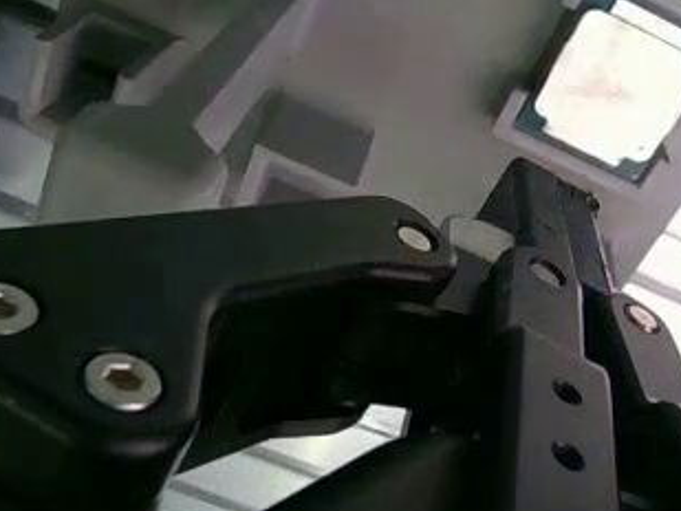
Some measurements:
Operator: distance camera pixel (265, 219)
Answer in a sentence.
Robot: The depth is 108 mm.
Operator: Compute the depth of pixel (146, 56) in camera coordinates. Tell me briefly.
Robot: Close to 284 mm.
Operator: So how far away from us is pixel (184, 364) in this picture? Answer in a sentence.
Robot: I'd estimate 81 mm.
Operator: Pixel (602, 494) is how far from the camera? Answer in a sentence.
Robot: The depth is 80 mm.
